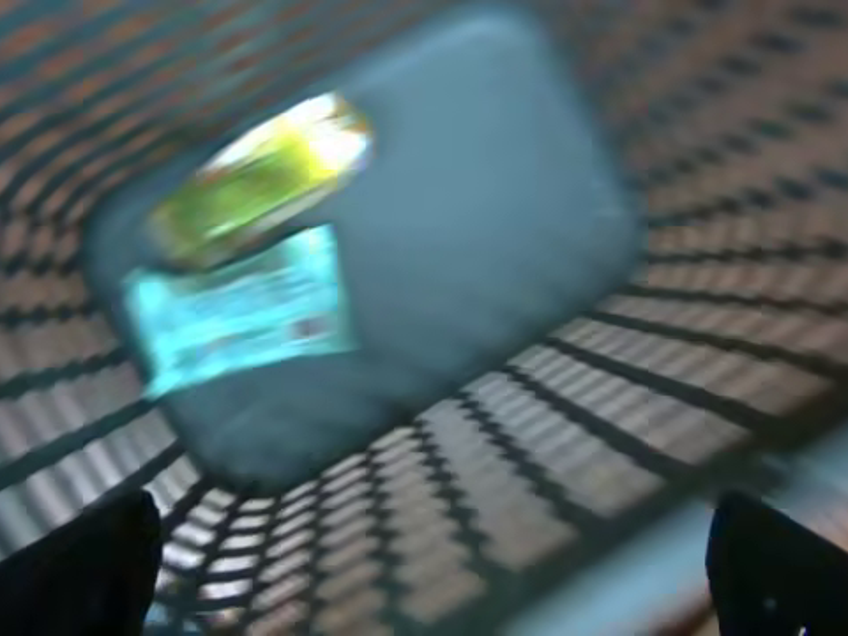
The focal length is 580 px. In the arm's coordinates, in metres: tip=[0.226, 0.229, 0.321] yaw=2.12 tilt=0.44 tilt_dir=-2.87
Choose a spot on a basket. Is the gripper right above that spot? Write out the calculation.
Basket: pixel (741, 248)
Where the gripper would land: (367, 353)
Offset right in the image ≈ 0.216 m
Offset up in the image ≈ 0.069 m
Image right, in the arm's axes = (cos(yaw), sin(yaw)) = (cos(2.12), sin(2.12)) = (-0.522, 0.853)
Image up, in the arm's axes = (-sin(yaw), cos(yaw)) = (-0.853, -0.522)
Move = offset right × image right + offset up × image up = 0.216 × (-0.522, 0.853) + 0.069 × (-0.853, -0.522) = (-0.172, 0.148) m
Target = tip + move = (0.226, 0.229) + (-0.172, 0.148) = (0.054, 0.377) m
Length of the move = √((-0.172)² + 0.148²) = 0.227 m
Lined up (within 0.02 m)? 0.227 ≥ 0.02, so no
